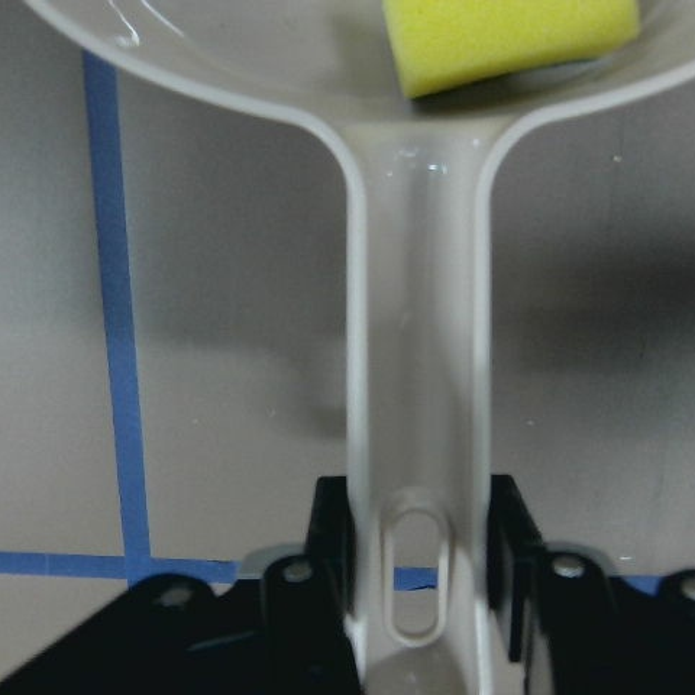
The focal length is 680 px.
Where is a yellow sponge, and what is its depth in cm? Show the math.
Location: (449, 44)
Edge pixels: (393, 48), (614, 48)
Apparent size = 614 - 393 = 221 px
Real size ≈ 5.6 cm
Depth = focal length · real size / apparent size = 680 · 5.6 / 221 = 17.2 cm
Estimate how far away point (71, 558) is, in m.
0.252
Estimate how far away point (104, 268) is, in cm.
22.2
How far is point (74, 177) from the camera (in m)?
0.214
